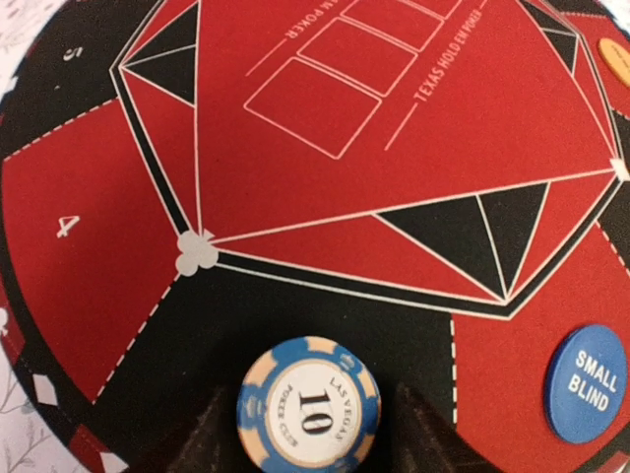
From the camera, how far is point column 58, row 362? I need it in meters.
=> 0.098 m
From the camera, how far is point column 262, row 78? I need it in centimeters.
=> 13.2 cm
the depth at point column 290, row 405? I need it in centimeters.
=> 7.1 cm
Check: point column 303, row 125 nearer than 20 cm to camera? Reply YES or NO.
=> YES
